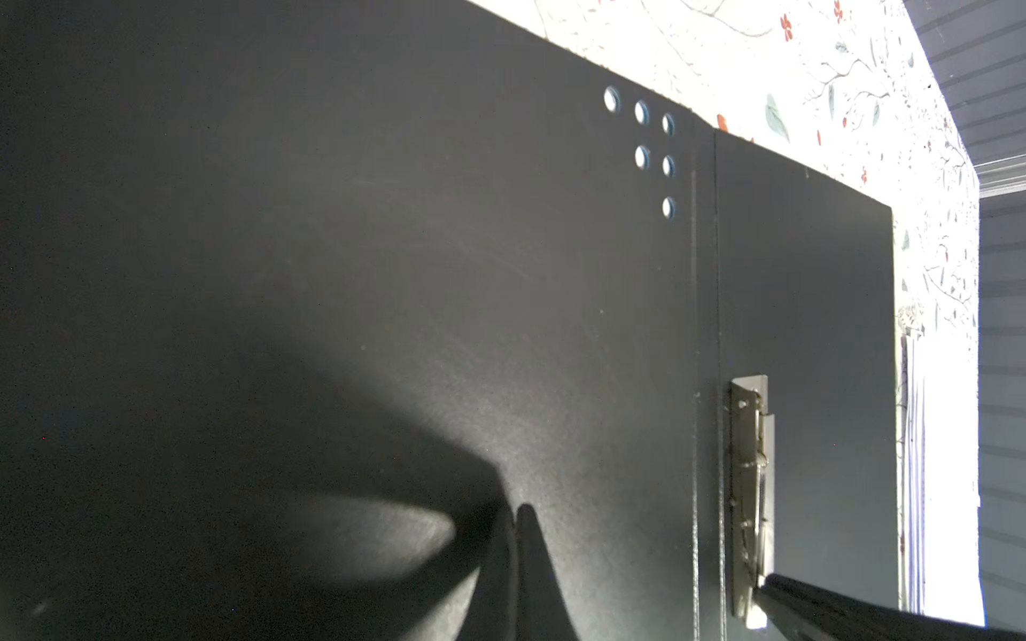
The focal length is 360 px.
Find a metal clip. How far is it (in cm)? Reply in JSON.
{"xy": [749, 388], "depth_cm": 15.8}
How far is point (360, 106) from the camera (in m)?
0.081
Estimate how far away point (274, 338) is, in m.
0.072
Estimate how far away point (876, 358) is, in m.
0.251
